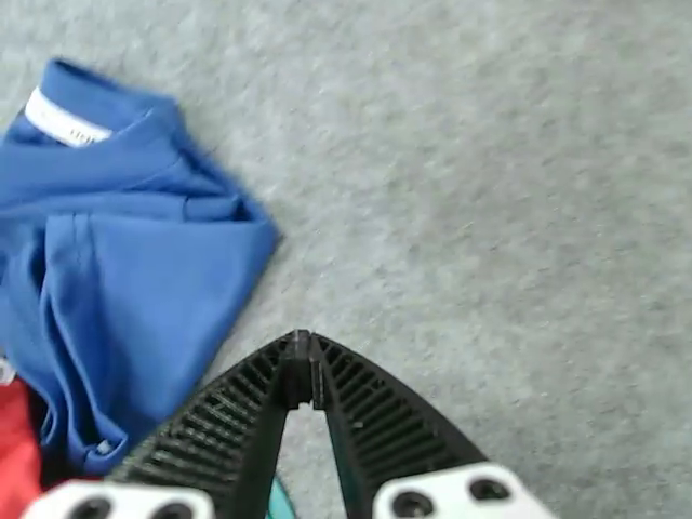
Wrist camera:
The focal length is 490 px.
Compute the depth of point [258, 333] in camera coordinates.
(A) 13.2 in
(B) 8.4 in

B

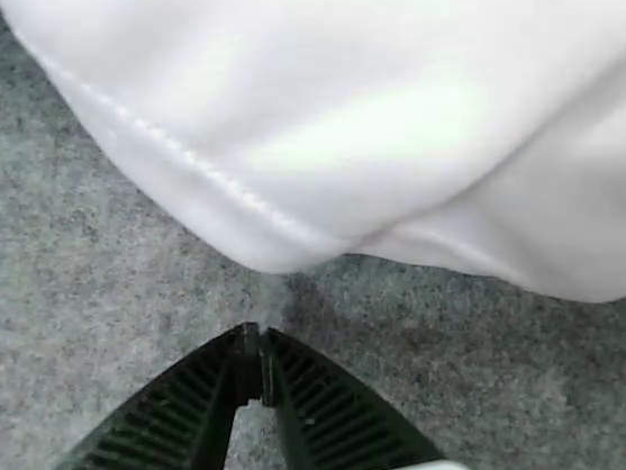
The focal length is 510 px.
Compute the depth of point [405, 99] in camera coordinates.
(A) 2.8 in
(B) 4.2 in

A

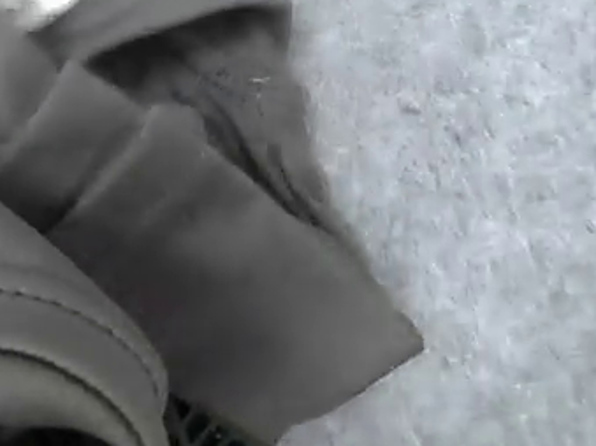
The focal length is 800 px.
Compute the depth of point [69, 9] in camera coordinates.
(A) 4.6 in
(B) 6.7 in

B

